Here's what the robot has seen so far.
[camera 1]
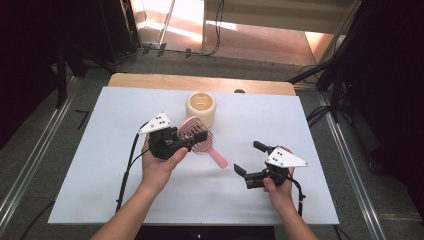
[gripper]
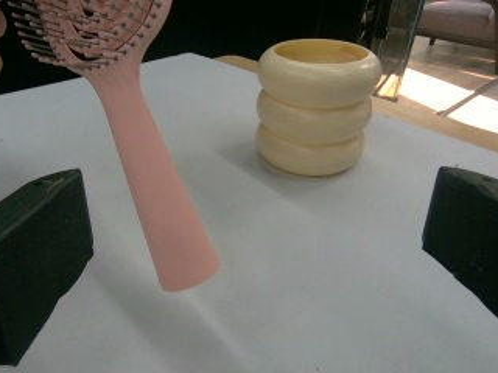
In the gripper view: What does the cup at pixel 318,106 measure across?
9.5 cm
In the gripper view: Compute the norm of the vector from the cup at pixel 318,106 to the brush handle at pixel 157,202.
16.0 cm
